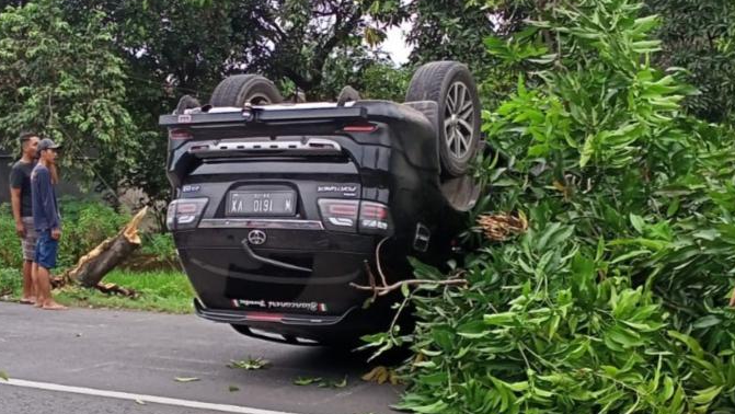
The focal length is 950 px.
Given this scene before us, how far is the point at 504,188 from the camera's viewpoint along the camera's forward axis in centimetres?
637

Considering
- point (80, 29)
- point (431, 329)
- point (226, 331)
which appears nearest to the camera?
point (431, 329)

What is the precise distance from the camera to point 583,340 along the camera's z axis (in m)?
5.09

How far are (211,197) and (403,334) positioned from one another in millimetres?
1575

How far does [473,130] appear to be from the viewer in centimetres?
666

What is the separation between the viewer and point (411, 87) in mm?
6418

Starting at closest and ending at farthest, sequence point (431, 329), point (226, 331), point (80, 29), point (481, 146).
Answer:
point (431, 329) → point (481, 146) → point (226, 331) → point (80, 29)

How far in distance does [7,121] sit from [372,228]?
9758mm

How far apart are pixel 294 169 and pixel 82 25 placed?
10058 millimetres

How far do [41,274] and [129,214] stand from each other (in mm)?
4952

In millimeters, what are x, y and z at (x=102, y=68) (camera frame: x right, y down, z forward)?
(-4002, -2092, 14236)

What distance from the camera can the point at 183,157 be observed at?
6.39m

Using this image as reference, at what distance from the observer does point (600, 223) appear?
5767 mm

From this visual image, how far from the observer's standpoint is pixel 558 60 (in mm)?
6231

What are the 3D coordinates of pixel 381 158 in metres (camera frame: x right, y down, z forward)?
(0.09, -0.30, 5.78)

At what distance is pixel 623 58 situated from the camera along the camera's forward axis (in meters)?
5.89

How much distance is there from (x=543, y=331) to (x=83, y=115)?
10.3m

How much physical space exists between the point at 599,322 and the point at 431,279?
1.19m

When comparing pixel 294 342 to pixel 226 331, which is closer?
pixel 294 342

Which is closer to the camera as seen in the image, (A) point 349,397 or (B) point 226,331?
(A) point 349,397

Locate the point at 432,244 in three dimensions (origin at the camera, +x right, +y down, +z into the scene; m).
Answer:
(0.42, 0.25, 6.20)

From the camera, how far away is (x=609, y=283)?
5.26 m

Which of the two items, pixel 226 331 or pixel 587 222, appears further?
pixel 226 331
